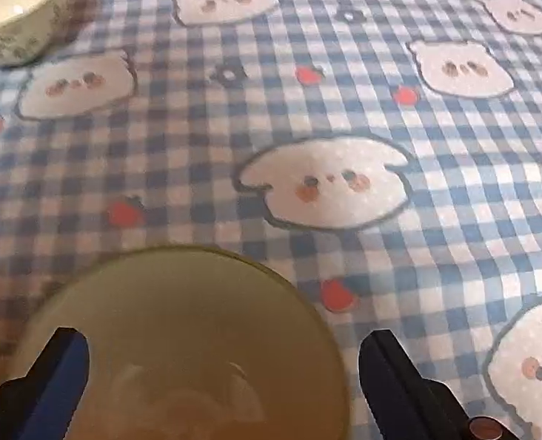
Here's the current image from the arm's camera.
Operator: I want the one farther from the camera, the spot at column 355, row 393 or the spot at column 529, row 274.
Robot: The spot at column 529, row 274
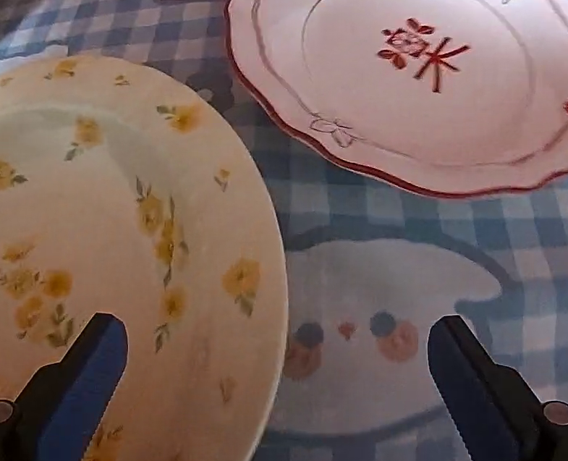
Operator: I want the one farther from the camera, the spot at column 367, row 388 or the spot at column 303, row 54.
Robot: The spot at column 303, row 54
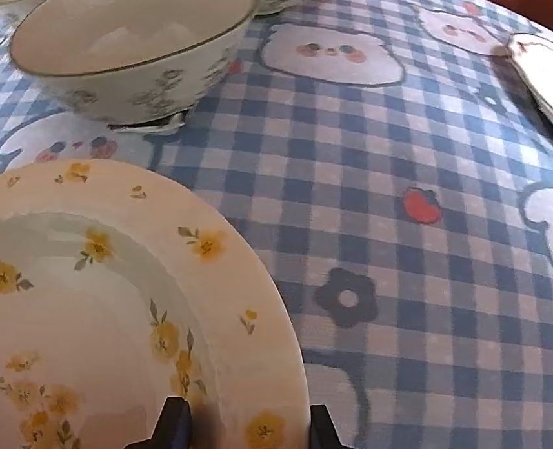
Operator: I want the one farther from the camera, the spot at column 421, row 425 or the spot at column 41, row 389.
Robot: The spot at column 421, row 425
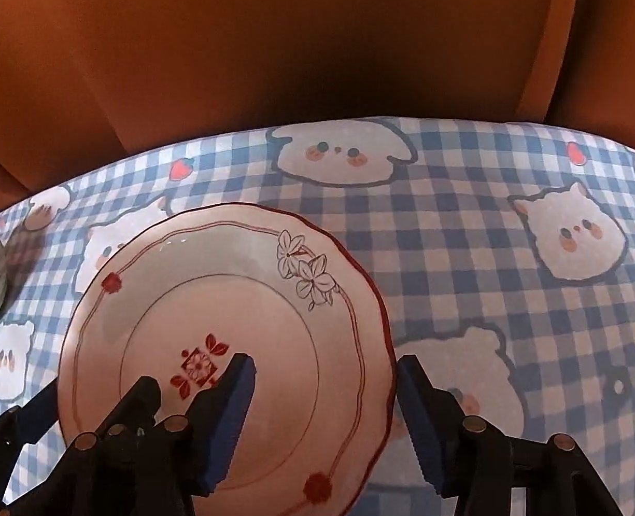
Operator: I want the one farther from the camera, the spot at column 229, row 234 or the spot at column 247, row 459.
Robot: The spot at column 229, row 234
